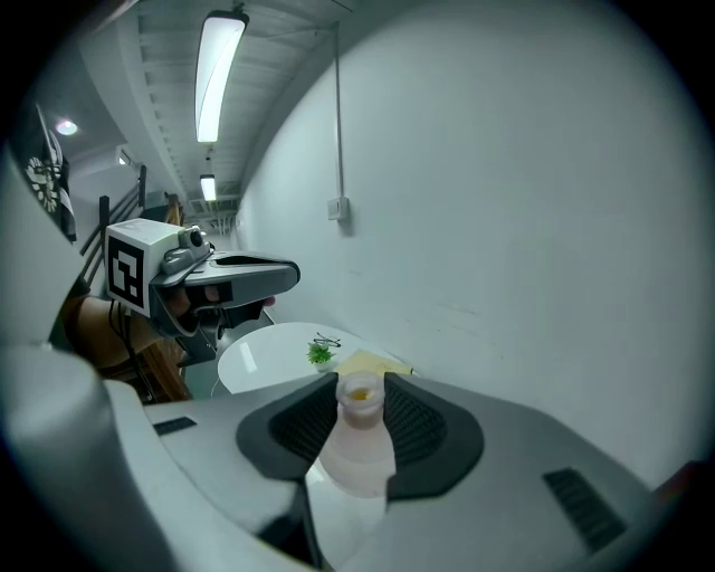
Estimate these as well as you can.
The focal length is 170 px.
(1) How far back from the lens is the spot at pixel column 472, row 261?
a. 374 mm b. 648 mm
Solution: a
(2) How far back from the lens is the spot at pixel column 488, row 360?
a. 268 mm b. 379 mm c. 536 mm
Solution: b
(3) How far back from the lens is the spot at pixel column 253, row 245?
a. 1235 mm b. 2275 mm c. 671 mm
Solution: b
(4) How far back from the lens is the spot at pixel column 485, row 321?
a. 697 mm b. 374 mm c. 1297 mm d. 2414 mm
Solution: b
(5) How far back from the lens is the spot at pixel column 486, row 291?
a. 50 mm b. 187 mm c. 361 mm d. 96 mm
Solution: c
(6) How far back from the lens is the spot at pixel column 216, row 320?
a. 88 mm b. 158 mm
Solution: b
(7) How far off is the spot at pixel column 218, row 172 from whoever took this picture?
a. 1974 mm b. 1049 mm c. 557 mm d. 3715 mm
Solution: a
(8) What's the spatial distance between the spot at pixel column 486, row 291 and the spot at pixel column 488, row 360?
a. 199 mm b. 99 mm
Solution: a
